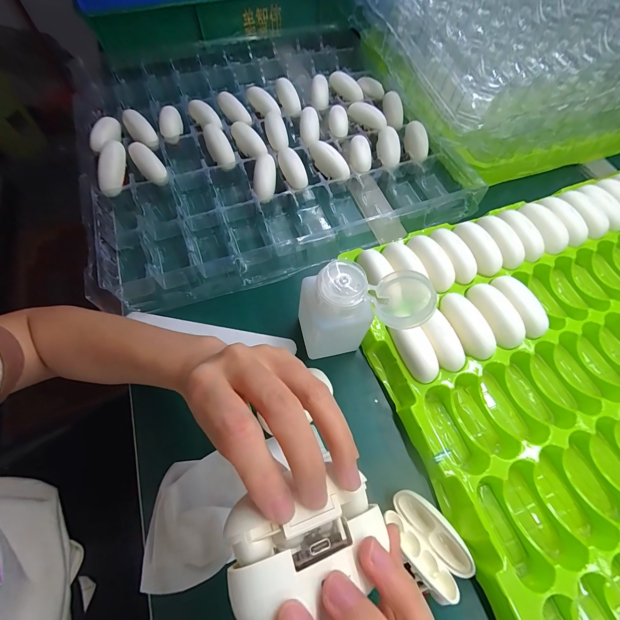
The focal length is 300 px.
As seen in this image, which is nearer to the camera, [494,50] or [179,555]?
[179,555]

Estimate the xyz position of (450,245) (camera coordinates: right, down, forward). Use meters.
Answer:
(0.149, -0.068, 0.315)

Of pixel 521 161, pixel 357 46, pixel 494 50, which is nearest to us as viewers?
pixel 494 50

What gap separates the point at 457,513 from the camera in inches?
9.04

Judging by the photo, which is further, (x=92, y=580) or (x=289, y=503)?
(x=92, y=580)

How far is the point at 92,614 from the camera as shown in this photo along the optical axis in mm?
291

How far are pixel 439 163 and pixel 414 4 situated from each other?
0.575 ft

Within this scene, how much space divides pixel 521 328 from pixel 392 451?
165 mm

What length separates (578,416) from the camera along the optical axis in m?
0.26

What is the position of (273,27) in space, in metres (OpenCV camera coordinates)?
(-0.066, -0.507, 0.531)

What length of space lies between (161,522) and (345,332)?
0.682ft

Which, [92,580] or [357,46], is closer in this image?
[92,580]

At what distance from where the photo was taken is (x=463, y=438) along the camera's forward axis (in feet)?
0.87

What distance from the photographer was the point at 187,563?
0.22 m

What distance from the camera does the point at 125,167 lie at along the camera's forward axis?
0.37m

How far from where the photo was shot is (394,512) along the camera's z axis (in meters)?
0.23

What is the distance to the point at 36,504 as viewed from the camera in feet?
0.91

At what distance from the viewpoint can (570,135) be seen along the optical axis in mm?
398

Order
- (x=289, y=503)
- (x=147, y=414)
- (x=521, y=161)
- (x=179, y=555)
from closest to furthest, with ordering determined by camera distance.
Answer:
(x=289, y=503), (x=179, y=555), (x=147, y=414), (x=521, y=161)

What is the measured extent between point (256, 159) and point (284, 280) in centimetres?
16.6

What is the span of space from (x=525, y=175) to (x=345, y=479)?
495 millimetres

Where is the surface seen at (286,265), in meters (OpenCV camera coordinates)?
(-0.027, -0.050, 0.330)

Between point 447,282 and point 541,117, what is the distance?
24.3 cm
